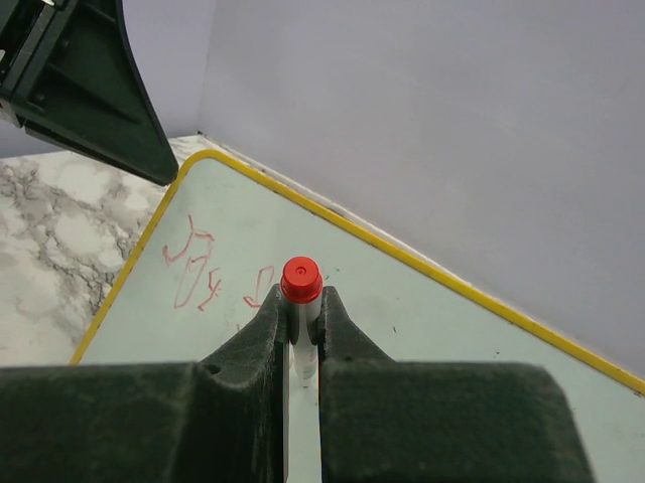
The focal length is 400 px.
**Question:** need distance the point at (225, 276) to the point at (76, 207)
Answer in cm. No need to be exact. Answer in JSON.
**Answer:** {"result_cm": 35}

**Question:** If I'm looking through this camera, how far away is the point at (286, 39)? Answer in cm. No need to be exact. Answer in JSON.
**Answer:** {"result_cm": 67}

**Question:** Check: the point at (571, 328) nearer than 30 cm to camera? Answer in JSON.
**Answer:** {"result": false}

